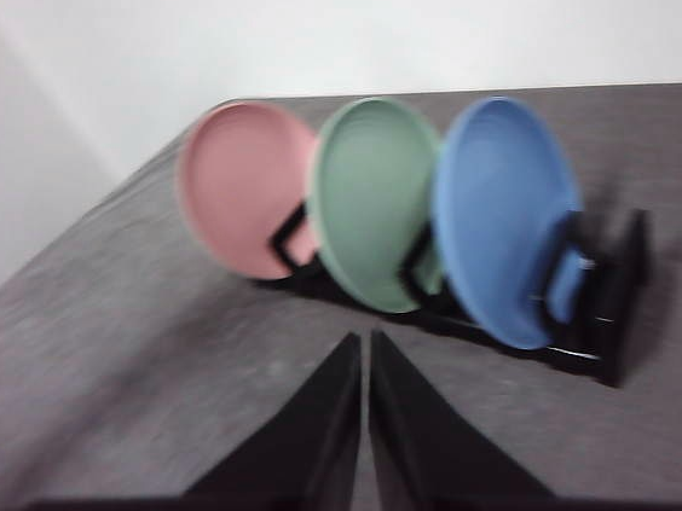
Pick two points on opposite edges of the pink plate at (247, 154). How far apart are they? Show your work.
True size ≈ 18.6 cm
Edge pixels: (224, 264), (257, 103)
Size in pixels = √((257 - 224)² + (264 - 103)²) = 164 px
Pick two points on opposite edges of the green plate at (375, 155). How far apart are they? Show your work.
True size ≈ 18.6 cm
Edge pixels: (355, 298), (383, 98)
Size in pixels = √((383 - 355)² + (298 - 98)²) = 202 px
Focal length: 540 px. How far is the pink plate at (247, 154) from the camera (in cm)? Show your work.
Distance = focal length × true size / size in pixels = 540 × 18.6 / 164 = 61.2 cm
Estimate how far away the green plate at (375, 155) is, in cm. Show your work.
Distance = focal length × true size / size in pixels = 540 × 18.6 / 202 = 49.7 cm
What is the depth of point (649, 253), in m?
0.470
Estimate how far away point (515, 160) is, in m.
0.463
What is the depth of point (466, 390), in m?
0.454
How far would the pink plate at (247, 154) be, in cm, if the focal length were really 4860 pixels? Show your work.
Distance = focal length × true size / size in pixels = 4860 × 18.6 / 164 = 551.2 cm
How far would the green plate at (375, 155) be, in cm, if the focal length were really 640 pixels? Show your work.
Distance = focal length × true size / size in pixels = 640 × 18.6 / 202 = 58.9 cm
